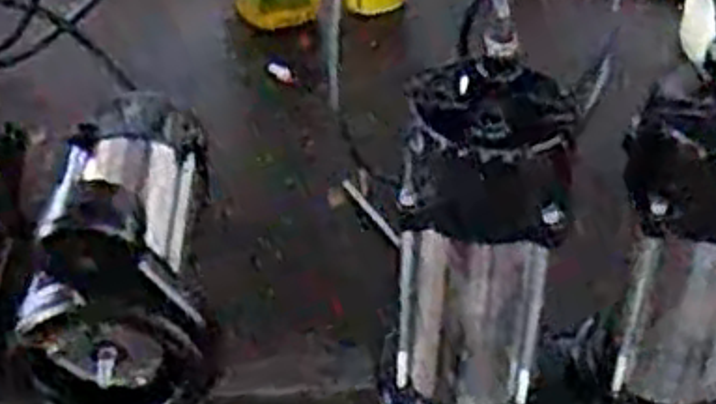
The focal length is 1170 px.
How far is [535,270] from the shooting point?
632 millimetres

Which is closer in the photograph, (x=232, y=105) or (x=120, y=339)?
(x=120, y=339)

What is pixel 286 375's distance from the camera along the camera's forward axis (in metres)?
0.754

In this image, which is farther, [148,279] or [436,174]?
[148,279]

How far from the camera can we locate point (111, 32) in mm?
1161

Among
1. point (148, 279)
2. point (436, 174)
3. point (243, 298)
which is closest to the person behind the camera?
point (436, 174)

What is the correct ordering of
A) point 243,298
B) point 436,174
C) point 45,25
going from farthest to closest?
point 45,25 > point 243,298 > point 436,174

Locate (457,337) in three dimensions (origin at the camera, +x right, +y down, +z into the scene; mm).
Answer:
(58, 79, 683)

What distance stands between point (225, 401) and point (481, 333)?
170mm

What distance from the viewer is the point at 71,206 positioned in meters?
0.651

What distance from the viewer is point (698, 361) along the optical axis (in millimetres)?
680

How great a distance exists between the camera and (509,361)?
2.229ft

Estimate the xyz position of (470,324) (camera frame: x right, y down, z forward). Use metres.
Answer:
(0.064, 0.070, 0.668)

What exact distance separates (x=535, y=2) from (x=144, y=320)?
0.616 meters

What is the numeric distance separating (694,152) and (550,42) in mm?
578

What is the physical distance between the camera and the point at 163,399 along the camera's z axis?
72.7cm

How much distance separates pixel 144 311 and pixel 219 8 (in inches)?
20.09

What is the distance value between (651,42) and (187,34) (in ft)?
1.463

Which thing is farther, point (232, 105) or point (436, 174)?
point (232, 105)

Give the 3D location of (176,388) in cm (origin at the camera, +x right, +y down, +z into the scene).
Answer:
(-10.9, 11.3, 72.7)

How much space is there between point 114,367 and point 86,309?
0.221 feet

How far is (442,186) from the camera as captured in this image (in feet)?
1.982

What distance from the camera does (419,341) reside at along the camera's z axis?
0.696m
